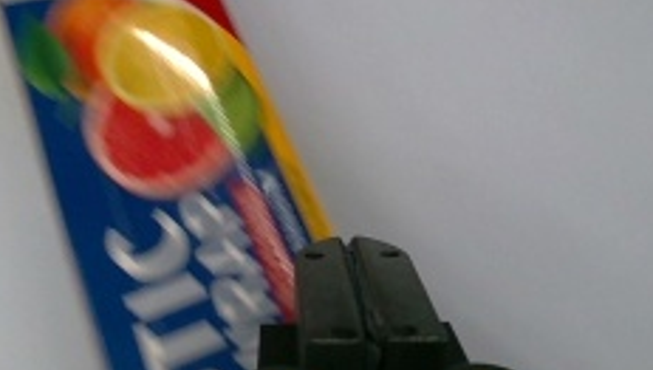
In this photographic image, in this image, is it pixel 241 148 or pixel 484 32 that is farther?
pixel 484 32

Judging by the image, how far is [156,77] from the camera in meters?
0.161

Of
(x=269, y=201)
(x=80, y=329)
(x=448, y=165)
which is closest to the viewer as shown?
(x=269, y=201)

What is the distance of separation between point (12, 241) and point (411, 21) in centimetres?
15.7

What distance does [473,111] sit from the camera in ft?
0.715

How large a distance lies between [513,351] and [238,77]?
111mm

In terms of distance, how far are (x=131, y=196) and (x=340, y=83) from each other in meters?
0.100

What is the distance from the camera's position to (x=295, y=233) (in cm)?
14.1

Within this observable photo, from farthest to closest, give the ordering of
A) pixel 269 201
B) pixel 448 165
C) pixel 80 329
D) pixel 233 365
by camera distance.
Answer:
1. pixel 448 165
2. pixel 80 329
3. pixel 269 201
4. pixel 233 365

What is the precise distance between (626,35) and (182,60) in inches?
6.63

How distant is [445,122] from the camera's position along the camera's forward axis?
215 millimetres

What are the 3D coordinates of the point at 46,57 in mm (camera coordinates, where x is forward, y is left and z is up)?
(160, 73, 33)

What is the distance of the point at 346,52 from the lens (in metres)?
0.225

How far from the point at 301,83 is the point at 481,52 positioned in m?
0.067

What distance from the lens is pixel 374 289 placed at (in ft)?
0.294

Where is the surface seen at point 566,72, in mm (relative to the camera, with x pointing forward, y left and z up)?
(229, -86, 40)

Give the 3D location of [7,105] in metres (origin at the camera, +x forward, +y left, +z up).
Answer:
(0.203, 0.107, 0.026)

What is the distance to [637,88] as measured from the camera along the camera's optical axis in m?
0.228

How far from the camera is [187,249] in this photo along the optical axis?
0.135m

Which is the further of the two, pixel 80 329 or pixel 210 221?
pixel 80 329

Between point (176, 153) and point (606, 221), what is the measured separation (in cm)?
13.9

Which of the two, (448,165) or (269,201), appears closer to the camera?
(269,201)

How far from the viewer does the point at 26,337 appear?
0.550 feet
